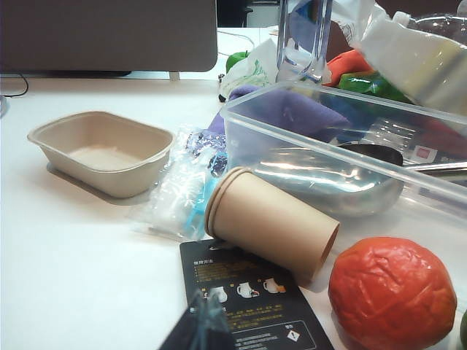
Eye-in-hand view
Robot, is the metal ice scoop at x=329, y=179 under 32 centimeters from your finger tips? Return a boolean.
Answer: True
Camera view: the tipped paper cup at x=273, y=222 left or right of the gripper?
Answer: Right
If the gripper moves 8 centimeters in the direction it points, is it still short of the tipped paper cup at x=273, y=222, or not? Return a boolean.
Answer: True
